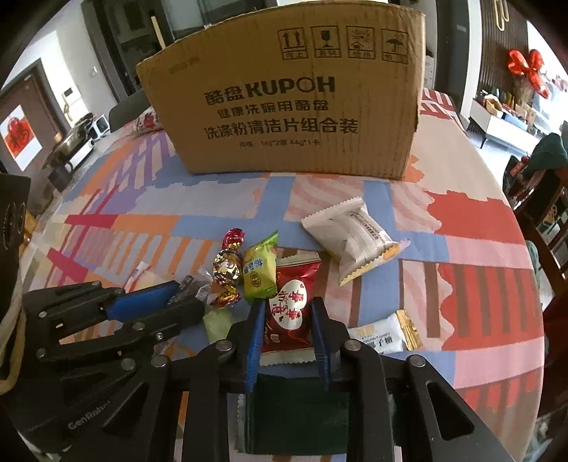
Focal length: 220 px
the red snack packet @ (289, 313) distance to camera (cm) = 10.6
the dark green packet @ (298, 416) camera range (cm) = 8.6
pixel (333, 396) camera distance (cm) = 8.8
